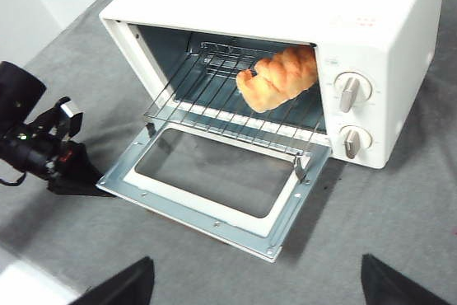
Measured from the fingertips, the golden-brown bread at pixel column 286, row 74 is 0.362 m away.
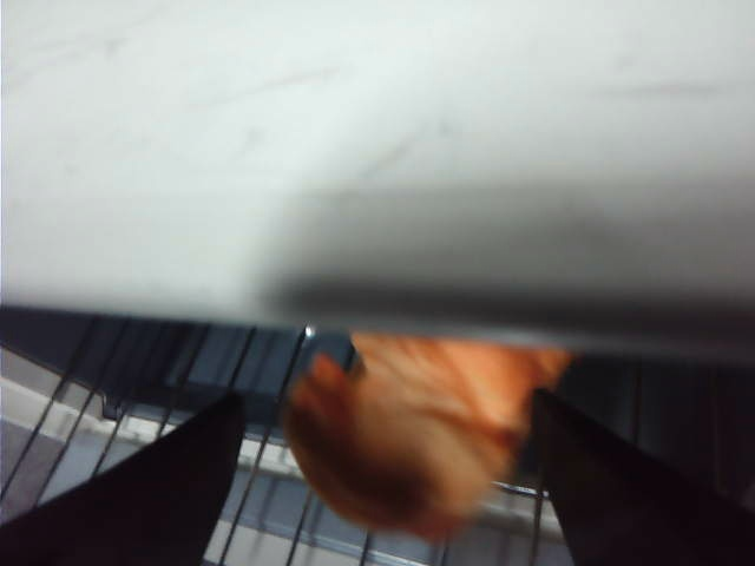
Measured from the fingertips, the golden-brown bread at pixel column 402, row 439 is 0.014 m away.
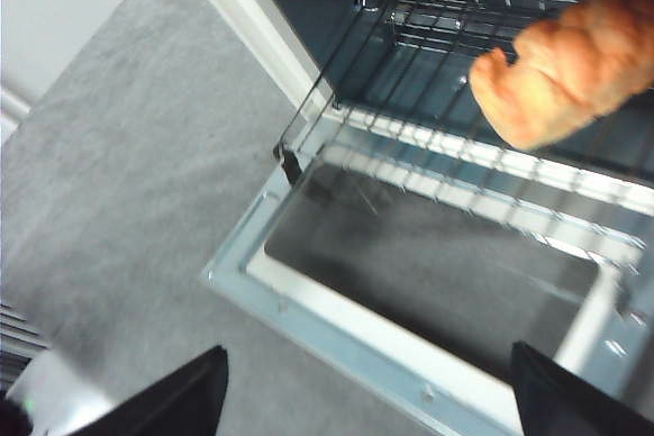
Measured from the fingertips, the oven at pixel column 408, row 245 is 0.260 m away.
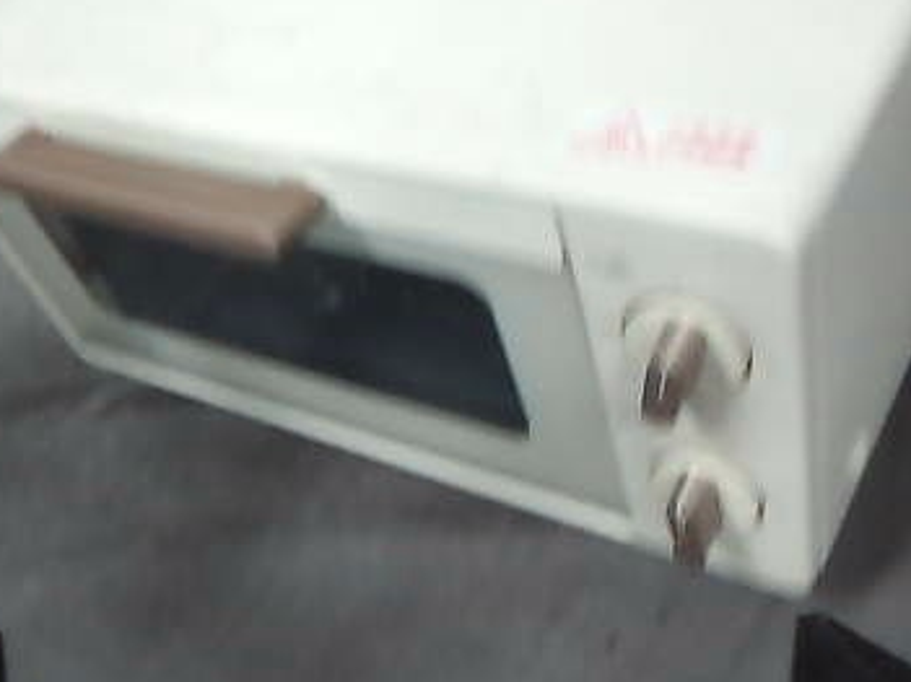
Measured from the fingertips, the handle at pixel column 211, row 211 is 0.256 m away.
